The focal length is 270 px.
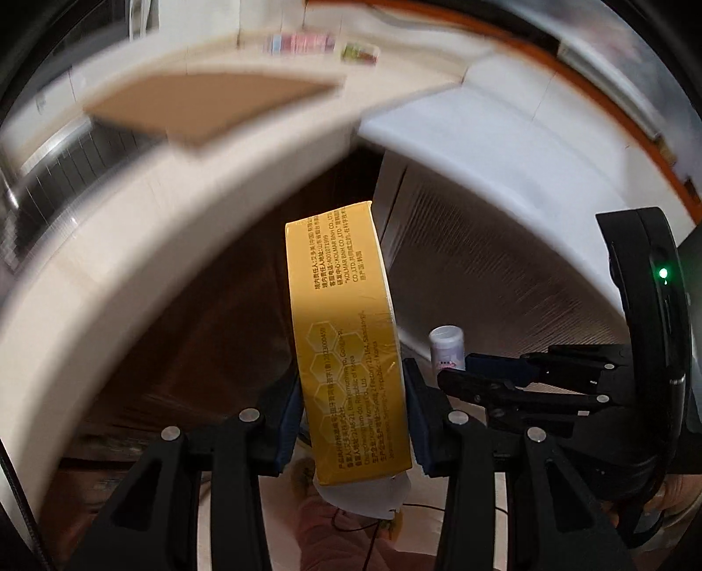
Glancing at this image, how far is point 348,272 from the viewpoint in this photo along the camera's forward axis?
0.109 meters

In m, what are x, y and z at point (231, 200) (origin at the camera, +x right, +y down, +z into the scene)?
(-0.065, -0.052, 0.131)

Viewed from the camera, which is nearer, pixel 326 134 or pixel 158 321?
pixel 158 321

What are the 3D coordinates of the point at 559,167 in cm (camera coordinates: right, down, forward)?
(27.6, -17.0, 24.3)

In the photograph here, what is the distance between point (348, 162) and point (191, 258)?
174mm

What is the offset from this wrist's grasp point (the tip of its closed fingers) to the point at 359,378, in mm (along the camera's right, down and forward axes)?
(4, -3, -30)

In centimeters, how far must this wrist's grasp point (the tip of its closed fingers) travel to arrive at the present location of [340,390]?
3.0

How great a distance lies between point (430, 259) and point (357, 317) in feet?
0.680

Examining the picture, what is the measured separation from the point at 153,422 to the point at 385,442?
23.6 centimetres

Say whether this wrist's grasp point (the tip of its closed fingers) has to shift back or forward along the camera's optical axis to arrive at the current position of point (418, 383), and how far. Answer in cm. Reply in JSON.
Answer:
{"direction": "back", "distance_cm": 3.4}

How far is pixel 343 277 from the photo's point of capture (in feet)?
0.356

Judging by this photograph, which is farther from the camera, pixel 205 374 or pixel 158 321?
pixel 205 374

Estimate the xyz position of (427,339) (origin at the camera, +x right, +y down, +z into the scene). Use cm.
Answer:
(12.0, 6.7, 40.5)

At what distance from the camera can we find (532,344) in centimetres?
27.2

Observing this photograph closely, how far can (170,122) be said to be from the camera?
0.151 metres

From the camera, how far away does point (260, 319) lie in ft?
1.034

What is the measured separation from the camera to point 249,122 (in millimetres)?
151

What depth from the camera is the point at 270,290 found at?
0.963 feet

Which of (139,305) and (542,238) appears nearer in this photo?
(139,305)

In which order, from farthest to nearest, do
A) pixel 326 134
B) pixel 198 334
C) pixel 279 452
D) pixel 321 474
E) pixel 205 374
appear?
pixel 205 374 > pixel 198 334 > pixel 326 134 > pixel 321 474 > pixel 279 452

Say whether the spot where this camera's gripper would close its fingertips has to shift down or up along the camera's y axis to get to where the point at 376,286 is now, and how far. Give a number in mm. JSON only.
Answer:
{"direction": "up", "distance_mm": 39}

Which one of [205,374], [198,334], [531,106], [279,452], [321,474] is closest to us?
[279,452]

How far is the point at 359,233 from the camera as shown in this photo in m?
0.114

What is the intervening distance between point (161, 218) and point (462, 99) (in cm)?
39.8

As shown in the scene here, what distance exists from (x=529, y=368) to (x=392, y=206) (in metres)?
0.190

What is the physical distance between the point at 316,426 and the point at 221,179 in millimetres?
131

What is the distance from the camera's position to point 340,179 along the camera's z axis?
256mm
